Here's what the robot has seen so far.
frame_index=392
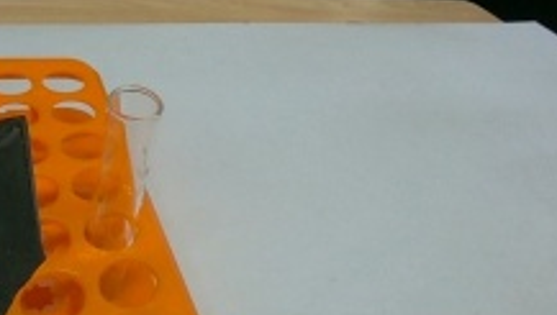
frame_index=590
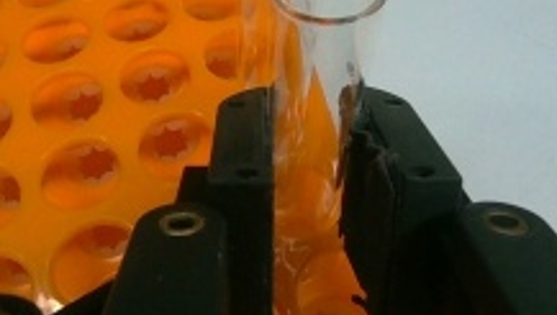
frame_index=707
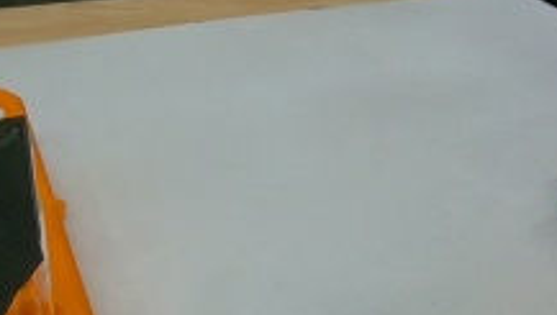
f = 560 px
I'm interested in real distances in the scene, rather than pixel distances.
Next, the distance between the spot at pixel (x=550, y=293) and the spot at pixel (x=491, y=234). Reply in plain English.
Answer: They're about 4.1 cm apart.
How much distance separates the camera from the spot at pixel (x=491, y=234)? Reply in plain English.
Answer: Somewhere near 31.2 cm.
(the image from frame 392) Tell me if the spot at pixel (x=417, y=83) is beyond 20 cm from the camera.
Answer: Yes.
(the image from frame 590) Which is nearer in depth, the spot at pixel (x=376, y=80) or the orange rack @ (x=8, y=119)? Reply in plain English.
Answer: The orange rack @ (x=8, y=119) sits closer.
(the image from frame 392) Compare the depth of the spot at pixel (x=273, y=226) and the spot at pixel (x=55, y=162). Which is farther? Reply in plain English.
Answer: The spot at pixel (x=273, y=226) is farther.
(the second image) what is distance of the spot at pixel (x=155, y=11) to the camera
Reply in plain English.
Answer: Approximately 15.5 cm.
